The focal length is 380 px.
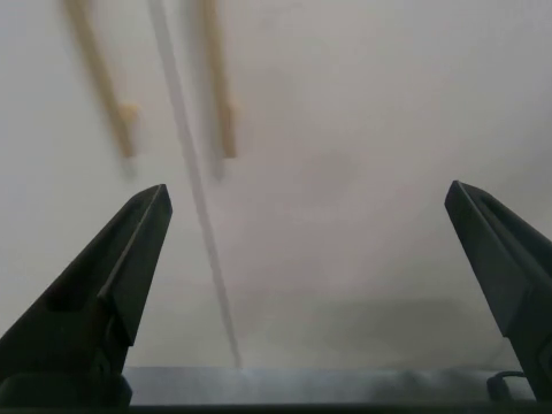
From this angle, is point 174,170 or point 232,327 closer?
point 174,170

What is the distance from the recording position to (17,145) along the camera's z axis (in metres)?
0.263

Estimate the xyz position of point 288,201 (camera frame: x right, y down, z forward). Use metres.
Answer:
(0.009, -0.004, 0.300)

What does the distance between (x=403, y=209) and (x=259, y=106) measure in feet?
0.487

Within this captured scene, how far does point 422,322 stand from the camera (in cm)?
43.8

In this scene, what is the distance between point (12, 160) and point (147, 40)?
0.147 metres

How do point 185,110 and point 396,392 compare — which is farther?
point 396,392

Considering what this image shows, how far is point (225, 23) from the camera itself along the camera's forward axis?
8.07 inches

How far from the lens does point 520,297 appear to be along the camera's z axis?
0.089 metres

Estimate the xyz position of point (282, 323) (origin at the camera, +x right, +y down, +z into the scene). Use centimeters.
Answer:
(0.7, 13.8, 44.1)

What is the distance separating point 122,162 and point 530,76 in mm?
277

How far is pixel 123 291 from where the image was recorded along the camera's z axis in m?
0.091

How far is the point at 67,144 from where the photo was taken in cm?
26.3

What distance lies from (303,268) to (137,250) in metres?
0.274

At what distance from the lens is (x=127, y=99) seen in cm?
23.8

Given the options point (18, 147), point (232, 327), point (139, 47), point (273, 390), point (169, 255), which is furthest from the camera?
point (273, 390)

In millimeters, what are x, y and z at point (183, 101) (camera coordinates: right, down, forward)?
(-59, -67, 238)

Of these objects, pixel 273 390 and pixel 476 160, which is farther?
pixel 273 390

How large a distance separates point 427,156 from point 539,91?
7.8 cm

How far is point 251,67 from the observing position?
222mm

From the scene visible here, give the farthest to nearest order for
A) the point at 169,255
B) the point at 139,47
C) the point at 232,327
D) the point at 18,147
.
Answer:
the point at 232,327, the point at 169,255, the point at 18,147, the point at 139,47

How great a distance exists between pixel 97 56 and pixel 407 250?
288 millimetres

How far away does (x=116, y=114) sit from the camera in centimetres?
24.5
